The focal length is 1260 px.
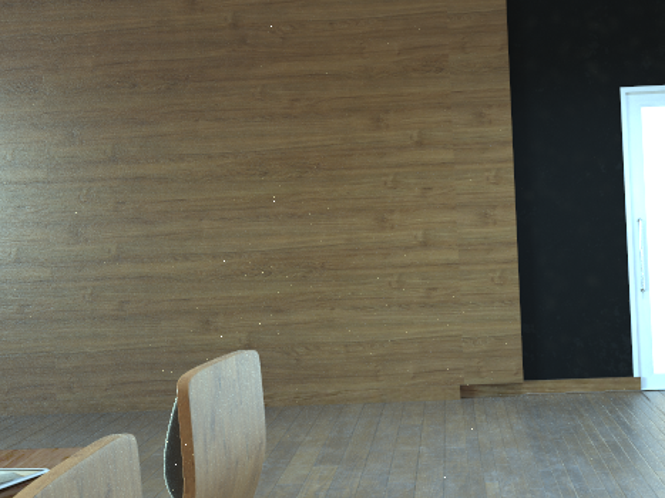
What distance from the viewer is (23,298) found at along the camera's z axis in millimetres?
9228

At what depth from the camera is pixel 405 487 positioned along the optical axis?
6214mm

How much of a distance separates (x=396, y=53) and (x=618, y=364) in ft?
8.94

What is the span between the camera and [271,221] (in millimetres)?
9042

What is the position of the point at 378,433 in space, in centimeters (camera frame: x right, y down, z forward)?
(28, 112, 776)

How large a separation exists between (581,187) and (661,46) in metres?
1.15

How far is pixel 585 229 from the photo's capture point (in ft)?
29.3

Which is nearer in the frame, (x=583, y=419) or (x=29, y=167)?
(x=583, y=419)

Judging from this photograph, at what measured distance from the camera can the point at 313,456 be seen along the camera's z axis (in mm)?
7133

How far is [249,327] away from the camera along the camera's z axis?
29.8 feet

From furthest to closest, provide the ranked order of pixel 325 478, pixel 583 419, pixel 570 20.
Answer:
1. pixel 570 20
2. pixel 583 419
3. pixel 325 478

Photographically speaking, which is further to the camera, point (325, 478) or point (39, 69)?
point (39, 69)

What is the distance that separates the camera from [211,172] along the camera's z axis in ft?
29.8

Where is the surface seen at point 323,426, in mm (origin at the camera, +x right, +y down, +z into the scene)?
(-52, 1129, 8117)

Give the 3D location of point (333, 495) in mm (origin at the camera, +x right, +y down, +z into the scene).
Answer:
(9, 1183, 6110)

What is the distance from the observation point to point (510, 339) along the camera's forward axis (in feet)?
29.3

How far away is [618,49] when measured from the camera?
8884mm

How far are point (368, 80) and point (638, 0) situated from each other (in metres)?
2.01

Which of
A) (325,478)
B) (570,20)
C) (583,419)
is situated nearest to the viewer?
(325,478)

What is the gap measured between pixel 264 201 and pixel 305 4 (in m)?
1.44

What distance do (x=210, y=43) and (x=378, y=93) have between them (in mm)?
1262

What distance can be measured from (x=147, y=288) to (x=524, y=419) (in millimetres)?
2902
